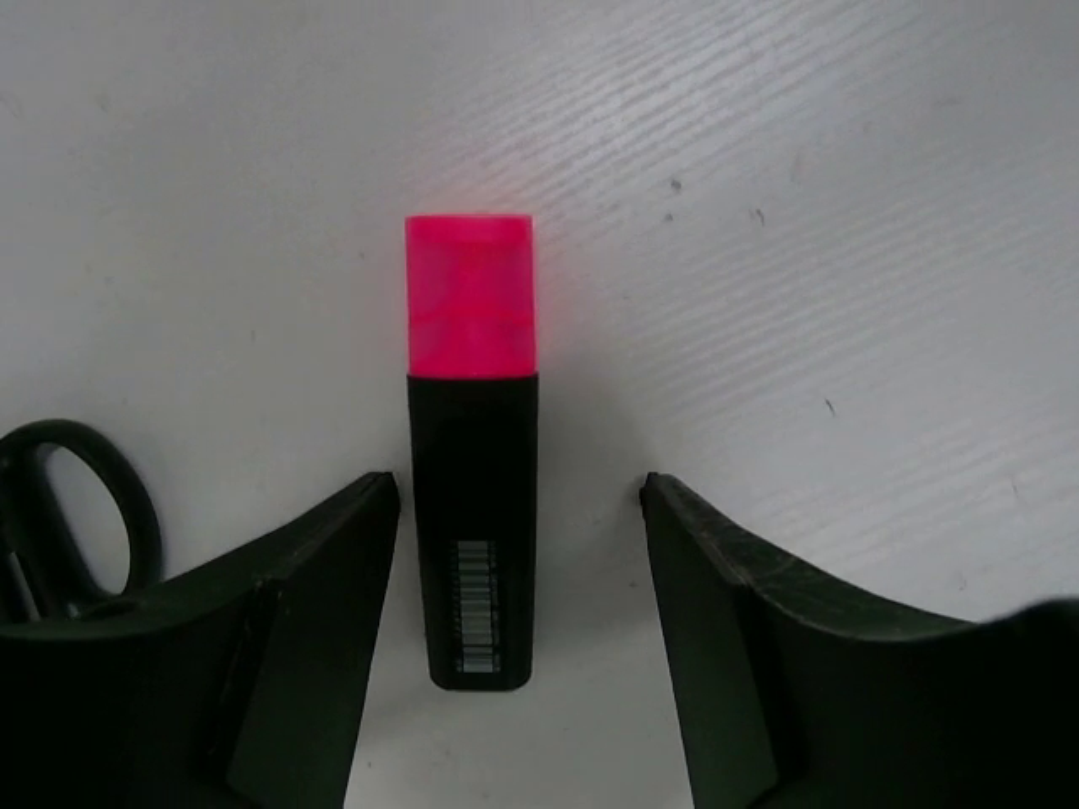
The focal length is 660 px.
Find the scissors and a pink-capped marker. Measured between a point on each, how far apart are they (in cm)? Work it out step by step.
Scissors: at (46, 580), depth: about 15.2 cm
Pink-capped marker: at (474, 383), depth: about 13.2 cm
Difference in the image plane: about 11.2 cm
Depth difference = 15.2 - 13.2 = 2.0 cm
Total distance = sqrt(difference in the image plane^2 + depth difference^2) = sqrt(11.2^2 + 2.0^2) = 11.4 cm
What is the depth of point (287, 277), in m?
0.146
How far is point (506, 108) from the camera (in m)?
0.138
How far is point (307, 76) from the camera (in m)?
0.138
